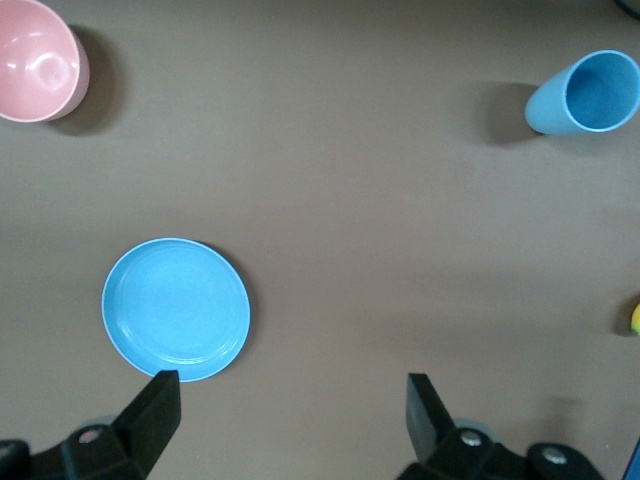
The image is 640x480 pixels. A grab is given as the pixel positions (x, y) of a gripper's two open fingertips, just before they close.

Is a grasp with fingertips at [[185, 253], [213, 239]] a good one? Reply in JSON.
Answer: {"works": false, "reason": "slips"}

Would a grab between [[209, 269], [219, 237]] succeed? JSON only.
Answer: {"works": true}

